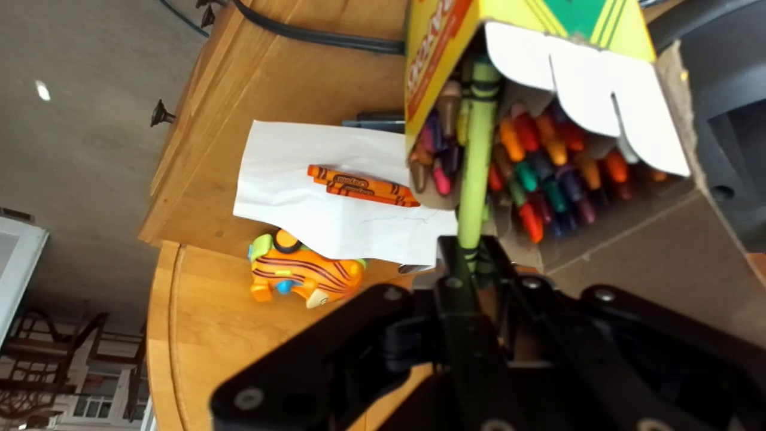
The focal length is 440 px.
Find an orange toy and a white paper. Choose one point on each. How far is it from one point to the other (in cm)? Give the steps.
Orange toy: at (291, 270), depth ≈ 44.0 cm
White paper: at (349, 228), depth ≈ 41.4 cm
Difference in the image plane ≈ 7.4 cm
Depth difference = 44.0 − 41.4 = 2.6 cm
Total distance = √(difference in the image plane² + depth difference²) = √(7.4² + 2.6²) = 7.8 cm
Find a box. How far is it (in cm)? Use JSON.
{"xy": [658, 249], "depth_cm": 12.4}
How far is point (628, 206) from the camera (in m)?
0.129
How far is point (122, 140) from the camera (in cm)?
165.3
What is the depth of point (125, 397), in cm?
507.0
